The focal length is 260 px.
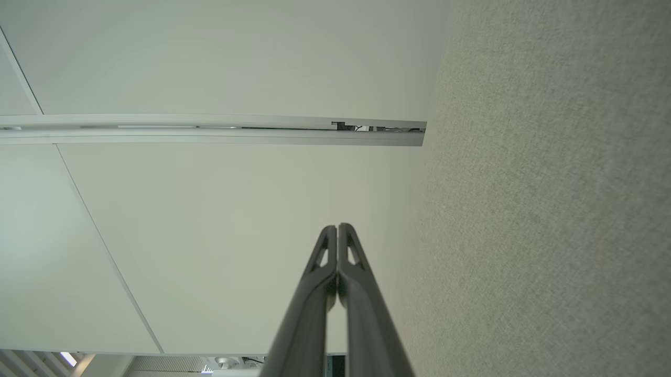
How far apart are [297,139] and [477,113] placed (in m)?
0.410

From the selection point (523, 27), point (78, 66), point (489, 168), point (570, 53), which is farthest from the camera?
point (78, 66)

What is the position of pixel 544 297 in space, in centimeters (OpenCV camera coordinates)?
(12.3, 6.5, 14.8)

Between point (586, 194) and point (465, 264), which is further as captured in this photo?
point (465, 264)

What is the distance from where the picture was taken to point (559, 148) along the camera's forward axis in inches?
5.60

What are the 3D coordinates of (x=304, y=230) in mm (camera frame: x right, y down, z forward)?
(-75, 113, 676)

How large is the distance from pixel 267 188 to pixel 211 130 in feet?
0.591

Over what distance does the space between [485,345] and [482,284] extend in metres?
0.047

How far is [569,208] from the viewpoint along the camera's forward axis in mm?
135

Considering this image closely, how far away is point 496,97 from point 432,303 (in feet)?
0.777

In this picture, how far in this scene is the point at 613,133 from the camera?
11.1 centimetres

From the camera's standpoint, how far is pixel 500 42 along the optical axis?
0.669 feet

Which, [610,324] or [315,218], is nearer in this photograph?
[610,324]

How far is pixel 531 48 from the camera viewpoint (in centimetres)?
16.7

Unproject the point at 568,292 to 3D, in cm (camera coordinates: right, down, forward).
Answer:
(12.4, 5.6, 13.2)

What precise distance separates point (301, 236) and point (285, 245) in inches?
2.13

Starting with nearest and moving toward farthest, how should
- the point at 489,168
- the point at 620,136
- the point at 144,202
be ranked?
1. the point at 620,136
2. the point at 489,168
3. the point at 144,202

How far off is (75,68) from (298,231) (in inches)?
23.07

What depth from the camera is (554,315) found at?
0.461ft

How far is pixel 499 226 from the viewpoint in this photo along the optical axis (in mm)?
195

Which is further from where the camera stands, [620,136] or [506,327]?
[506,327]

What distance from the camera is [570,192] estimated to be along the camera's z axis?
134 mm

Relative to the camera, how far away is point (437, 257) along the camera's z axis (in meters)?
0.300
